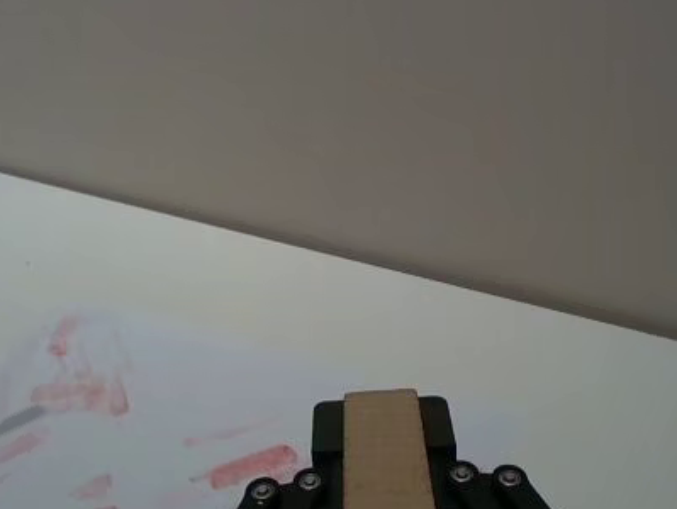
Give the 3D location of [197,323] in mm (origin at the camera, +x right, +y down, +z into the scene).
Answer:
(-87, 42, 416)

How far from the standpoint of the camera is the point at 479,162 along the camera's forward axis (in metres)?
0.39

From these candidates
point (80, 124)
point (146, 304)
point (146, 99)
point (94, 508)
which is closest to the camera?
point (94, 508)

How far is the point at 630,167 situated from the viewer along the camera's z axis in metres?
0.34

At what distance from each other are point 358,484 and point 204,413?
0.787 ft

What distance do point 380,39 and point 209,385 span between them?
21.6 cm

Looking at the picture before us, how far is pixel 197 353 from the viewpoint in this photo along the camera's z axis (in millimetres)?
397

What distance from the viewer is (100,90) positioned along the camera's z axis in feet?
1.67

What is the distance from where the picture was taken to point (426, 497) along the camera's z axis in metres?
0.13

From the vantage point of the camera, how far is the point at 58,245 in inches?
19.31

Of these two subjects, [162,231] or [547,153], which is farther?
[162,231]

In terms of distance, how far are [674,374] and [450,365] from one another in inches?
4.79

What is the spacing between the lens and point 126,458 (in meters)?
0.34

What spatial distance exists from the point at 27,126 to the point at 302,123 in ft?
0.91

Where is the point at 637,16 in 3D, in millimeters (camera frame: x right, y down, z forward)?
(137, -110, 299)

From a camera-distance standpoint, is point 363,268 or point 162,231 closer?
point 363,268

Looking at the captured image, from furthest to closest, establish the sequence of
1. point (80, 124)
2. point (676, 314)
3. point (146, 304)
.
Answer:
1. point (80, 124)
2. point (146, 304)
3. point (676, 314)

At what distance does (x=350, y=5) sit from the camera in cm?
36.9

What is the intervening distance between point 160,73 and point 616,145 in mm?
308

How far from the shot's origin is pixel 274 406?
0.36 m

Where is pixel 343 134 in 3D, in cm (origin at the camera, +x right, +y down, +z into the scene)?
(0.3, -7.6, 42.4)

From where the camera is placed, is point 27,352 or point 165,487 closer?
point 165,487

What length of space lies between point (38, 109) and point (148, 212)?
0.456 ft
